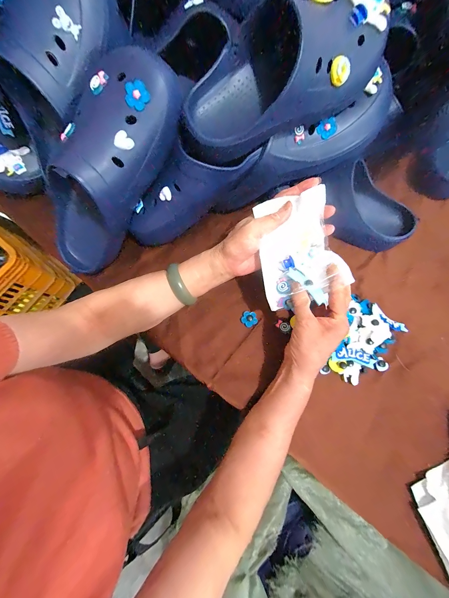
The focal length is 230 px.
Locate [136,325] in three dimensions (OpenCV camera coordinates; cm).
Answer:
(-12.7, 3.9, 33.8)

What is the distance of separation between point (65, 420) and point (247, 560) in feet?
1.786

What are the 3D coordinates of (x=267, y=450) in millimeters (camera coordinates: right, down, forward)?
(52, 182, 280)

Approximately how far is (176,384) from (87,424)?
237mm

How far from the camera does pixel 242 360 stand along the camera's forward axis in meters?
0.356

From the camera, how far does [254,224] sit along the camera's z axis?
290 millimetres

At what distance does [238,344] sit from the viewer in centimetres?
36.4

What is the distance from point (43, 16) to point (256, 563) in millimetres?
961

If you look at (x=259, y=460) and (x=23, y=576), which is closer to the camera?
(x=23, y=576)

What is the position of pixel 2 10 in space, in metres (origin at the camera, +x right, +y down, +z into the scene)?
(-0.251, -0.325, 0.264)

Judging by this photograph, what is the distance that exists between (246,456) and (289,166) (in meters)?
0.398

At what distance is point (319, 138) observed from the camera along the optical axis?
32.1 cm

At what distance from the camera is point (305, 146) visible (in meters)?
0.325

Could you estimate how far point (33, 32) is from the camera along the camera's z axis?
0.860ft

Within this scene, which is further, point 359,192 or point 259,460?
point 359,192

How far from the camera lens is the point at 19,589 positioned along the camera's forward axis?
0.504ft

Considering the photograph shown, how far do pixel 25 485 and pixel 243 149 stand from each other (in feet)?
1.368

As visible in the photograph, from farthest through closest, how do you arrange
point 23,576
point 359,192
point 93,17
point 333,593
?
point 333,593 > point 359,192 > point 93,17 > point 23,576

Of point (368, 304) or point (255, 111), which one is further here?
point (368, 304)

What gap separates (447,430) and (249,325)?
0.320m

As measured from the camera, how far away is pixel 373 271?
0.402 meters

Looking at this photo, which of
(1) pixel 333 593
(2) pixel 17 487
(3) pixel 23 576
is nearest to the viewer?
(3) pixel 23 576

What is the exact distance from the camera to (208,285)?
0.339m
